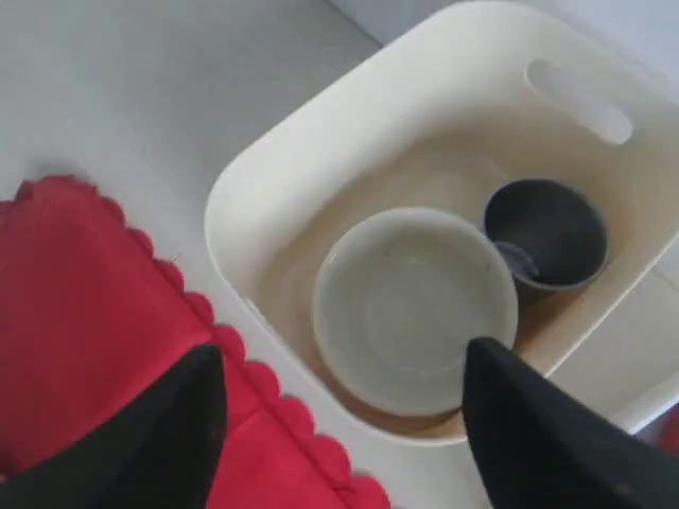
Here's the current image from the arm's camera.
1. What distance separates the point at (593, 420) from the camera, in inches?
Approximately 3.2 in.
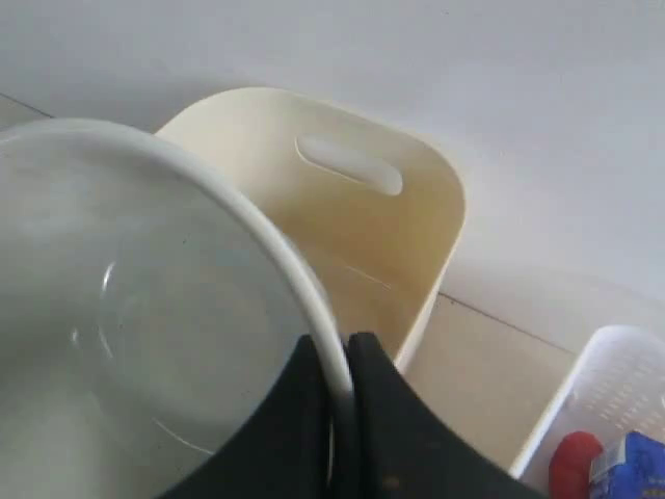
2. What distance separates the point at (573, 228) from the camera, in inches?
Approximately 10.9 in.
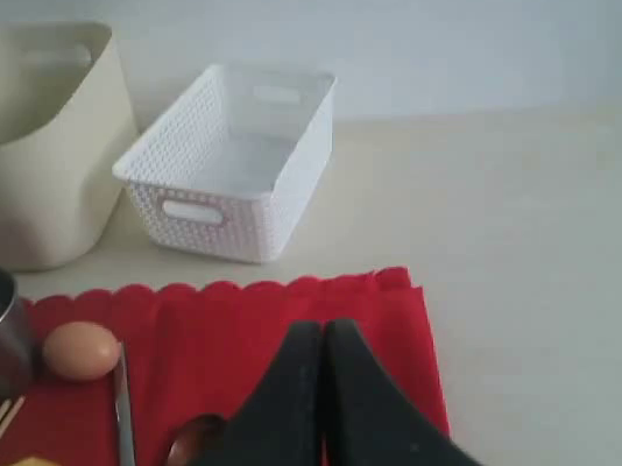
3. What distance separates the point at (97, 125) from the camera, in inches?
Approximately 20.7 in.
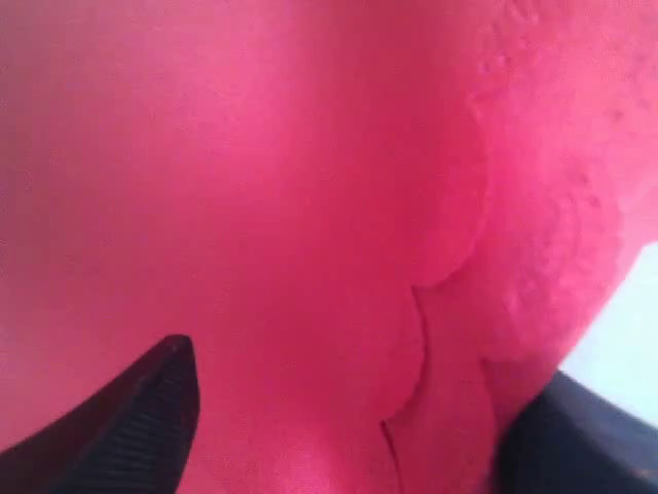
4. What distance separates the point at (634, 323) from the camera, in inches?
Approximately 4.4 in.
